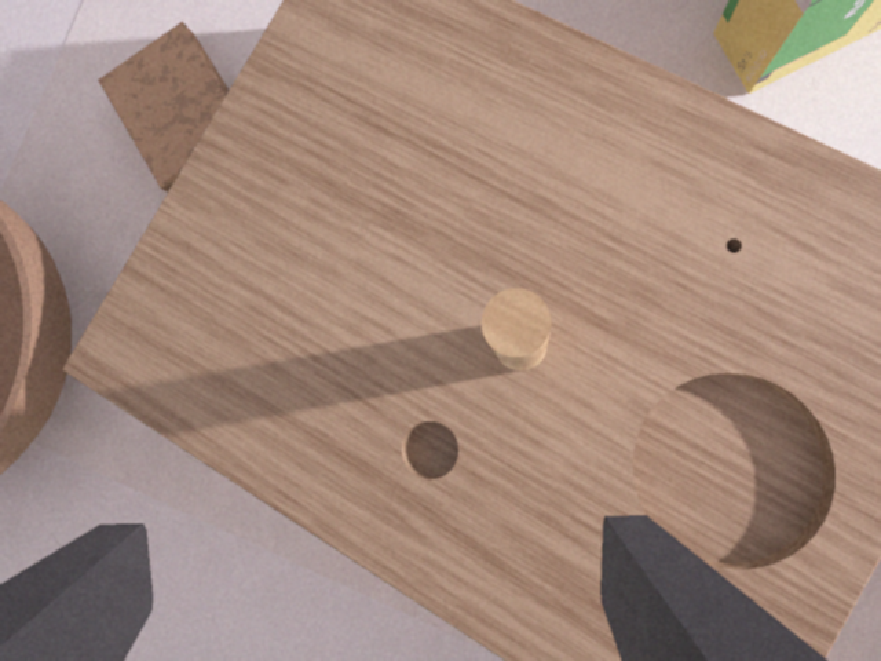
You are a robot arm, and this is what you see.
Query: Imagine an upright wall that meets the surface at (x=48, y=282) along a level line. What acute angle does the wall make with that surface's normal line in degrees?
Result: 82
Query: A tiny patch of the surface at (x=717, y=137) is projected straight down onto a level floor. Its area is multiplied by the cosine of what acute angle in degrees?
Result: 0
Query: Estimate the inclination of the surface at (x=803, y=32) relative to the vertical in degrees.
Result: 0
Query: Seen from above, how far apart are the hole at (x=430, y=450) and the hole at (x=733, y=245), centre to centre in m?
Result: 0.10
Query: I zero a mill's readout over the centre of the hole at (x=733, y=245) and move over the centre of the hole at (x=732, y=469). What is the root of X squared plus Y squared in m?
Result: 0.06
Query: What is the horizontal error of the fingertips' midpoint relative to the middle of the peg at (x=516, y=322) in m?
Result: 0.05
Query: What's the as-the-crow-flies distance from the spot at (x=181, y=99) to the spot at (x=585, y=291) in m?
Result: 0.17
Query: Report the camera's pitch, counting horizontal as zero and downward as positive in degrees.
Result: 80
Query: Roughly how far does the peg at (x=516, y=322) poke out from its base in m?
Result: 0.05
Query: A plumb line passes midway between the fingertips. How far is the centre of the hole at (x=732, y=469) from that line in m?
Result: 0.08
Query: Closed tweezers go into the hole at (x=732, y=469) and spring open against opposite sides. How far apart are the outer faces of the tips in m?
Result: 0.05
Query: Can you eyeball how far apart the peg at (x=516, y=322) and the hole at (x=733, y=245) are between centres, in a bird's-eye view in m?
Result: 0.06
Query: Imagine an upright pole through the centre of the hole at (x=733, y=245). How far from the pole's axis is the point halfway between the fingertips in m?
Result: 0.10
